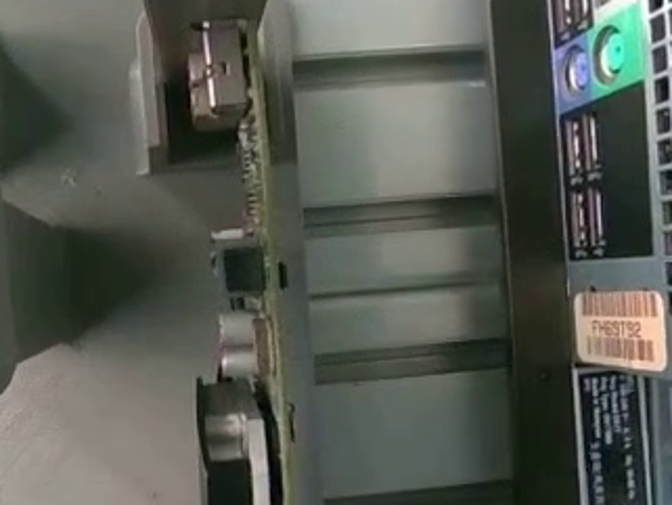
Measured from the camera, the closer of pixel (164, 32) and pixel (622, 501) is pixel (164, 32).
The range from the camera to pixel (438, 1) is 236 mm.
Checking pixel (654, 99) against pixel (325, 174), the farther from the camera turns out to be pixel (325, 174).
A straight line from pixel (455, 497) to pixel (591, 298) would be 66 mm long.
